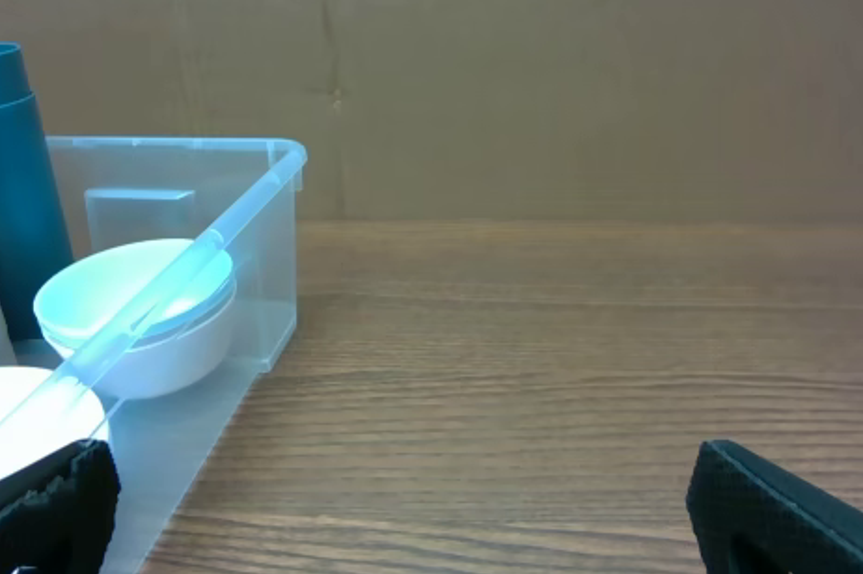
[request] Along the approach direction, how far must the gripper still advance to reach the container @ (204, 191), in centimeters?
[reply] 35.4 cm
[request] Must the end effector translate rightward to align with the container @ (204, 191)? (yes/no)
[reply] No
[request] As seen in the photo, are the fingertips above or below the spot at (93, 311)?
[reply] Below
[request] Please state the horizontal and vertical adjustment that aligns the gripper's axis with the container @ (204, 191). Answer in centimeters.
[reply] Left: 14.4 cm, then down: 7.2 cm
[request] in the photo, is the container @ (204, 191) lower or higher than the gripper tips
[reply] Higher
